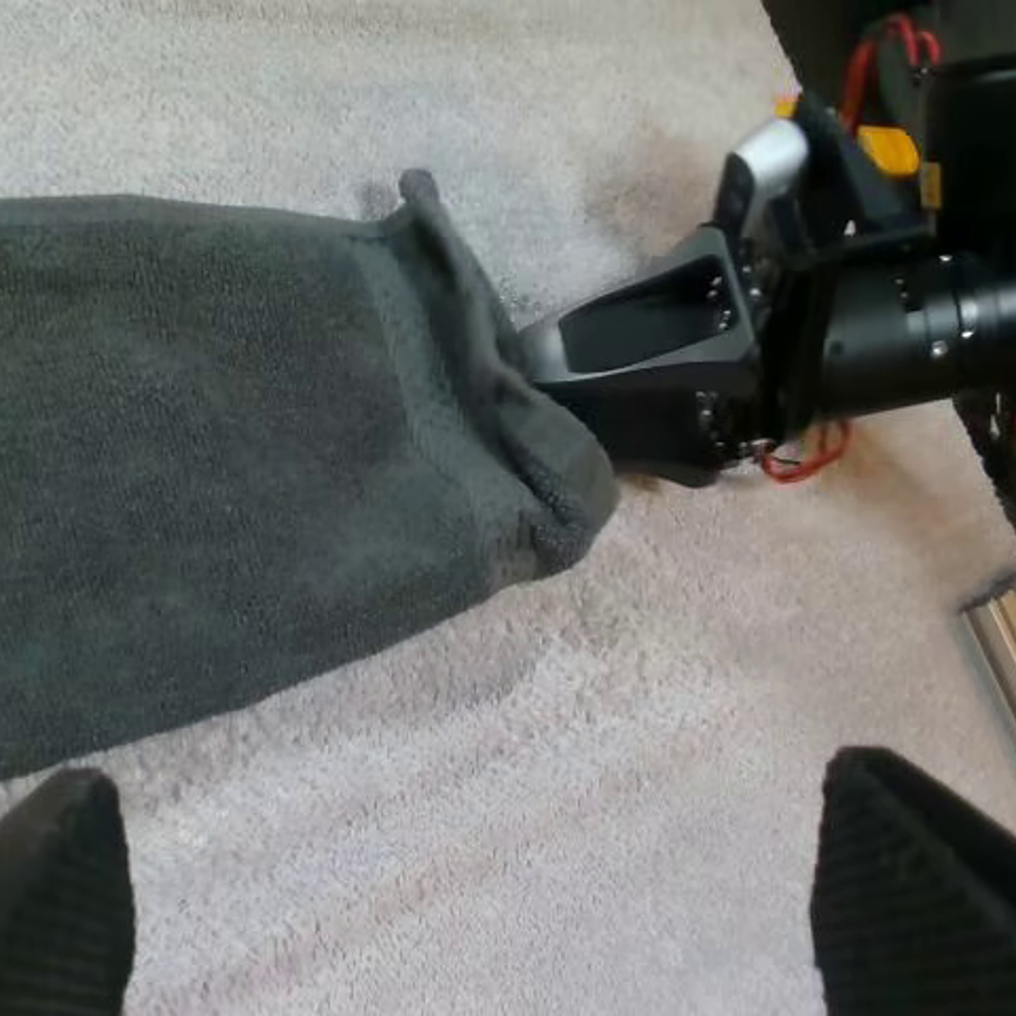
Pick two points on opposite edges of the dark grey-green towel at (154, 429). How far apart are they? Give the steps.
Actual size ≈ 15.1 cm
Edges: (141, 199), (173, 727)
Size in pixels = √((173 - 141)² + (727 - 199)²) = 529 px
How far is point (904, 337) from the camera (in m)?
0.395
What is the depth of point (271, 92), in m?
0.445
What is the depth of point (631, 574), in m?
0.456
